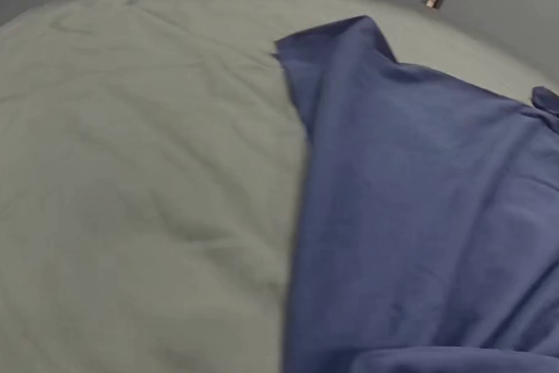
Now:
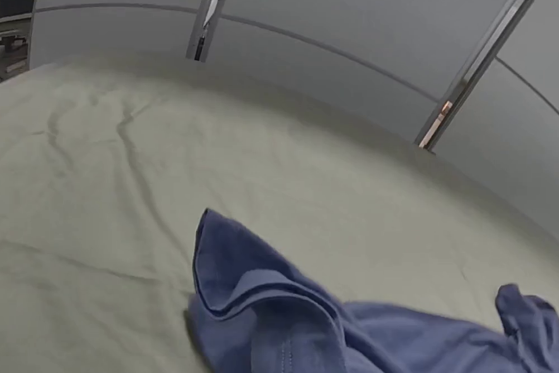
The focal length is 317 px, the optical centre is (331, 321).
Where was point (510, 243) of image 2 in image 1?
[537, 78]
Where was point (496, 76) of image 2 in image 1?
out of view
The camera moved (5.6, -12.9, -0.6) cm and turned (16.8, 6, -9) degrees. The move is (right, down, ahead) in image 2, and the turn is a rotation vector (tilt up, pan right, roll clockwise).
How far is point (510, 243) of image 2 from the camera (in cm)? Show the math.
In image 1: (537, 78)
Lens distortion: too large to triangulate
Estimated depth ≈ 66.7 cm
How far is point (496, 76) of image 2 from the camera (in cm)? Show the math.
In image 1: out of view, so can't triangulate
Estimated depth ≈ 90.0 cm
